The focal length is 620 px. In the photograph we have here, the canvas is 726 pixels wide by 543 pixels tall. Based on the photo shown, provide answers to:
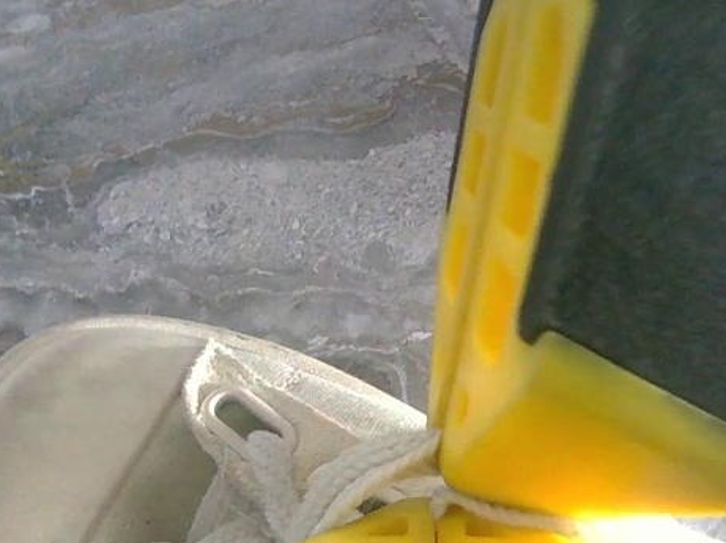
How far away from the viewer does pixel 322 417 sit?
13.6 centimetres

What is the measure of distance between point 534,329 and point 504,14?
0.041 m

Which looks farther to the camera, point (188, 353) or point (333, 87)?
point (333, 87)

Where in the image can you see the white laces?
(333, 488)

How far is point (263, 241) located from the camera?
8.98 inches

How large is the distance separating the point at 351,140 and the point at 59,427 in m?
0.160

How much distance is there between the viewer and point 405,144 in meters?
0.258

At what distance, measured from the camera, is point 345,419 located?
0.454ft

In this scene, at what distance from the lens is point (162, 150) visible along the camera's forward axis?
25.1 centimetres

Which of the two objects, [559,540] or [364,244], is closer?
[559,540]

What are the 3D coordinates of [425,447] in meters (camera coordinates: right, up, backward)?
(0.008, -0.023, -0.081)

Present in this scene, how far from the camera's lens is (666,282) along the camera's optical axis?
43 millimetres

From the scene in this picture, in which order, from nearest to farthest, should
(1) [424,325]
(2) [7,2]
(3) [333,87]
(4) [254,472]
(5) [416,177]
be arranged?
(4) [254,472]
(1) [424,325]
(5) [416,177]
(3) [333,87]
(2) [7,2]

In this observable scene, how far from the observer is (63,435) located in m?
0.135

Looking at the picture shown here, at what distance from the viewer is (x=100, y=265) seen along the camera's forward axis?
0.723ft

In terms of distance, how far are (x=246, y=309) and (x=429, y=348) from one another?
6.3cm

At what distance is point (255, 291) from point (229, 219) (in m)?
0.033

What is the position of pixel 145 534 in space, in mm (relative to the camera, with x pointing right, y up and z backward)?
(-44, -53, -127)
